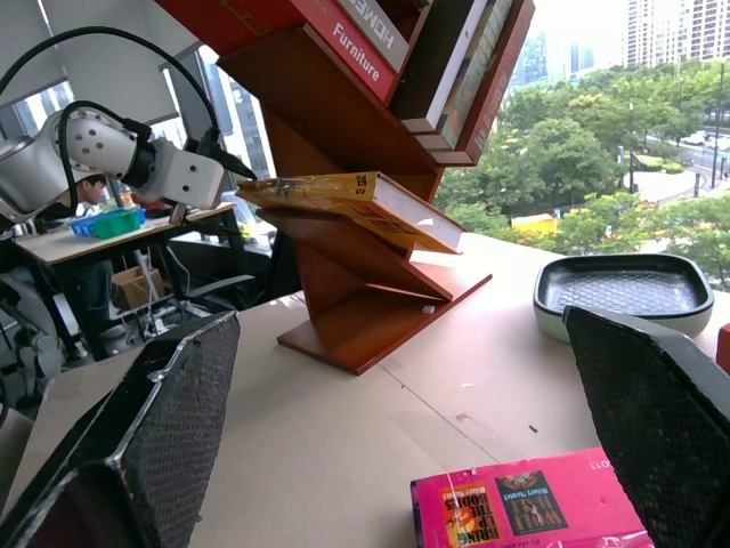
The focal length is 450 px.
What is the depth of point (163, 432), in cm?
6.4
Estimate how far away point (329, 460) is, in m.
0.38
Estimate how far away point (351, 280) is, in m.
0.67
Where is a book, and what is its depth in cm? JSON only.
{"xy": [371, 199], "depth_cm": 38.0}
